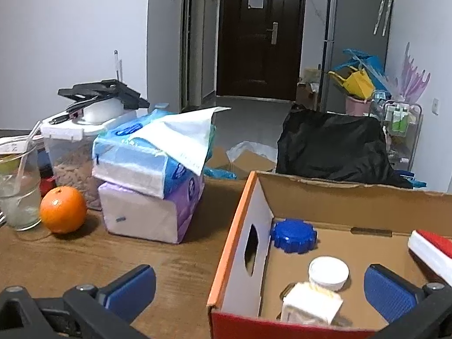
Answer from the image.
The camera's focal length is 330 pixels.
(1) If only the right half of the picture were kept, would the white cap at (329, 273) be cropped out?
A: yes
B: no
Solution: B: no
(2) A puck slides from the white cap at (329, 273) horizontally toward the left border of the image. Will it go over the image's central vertical line?
A: no
B: yes
Solution: B: yes
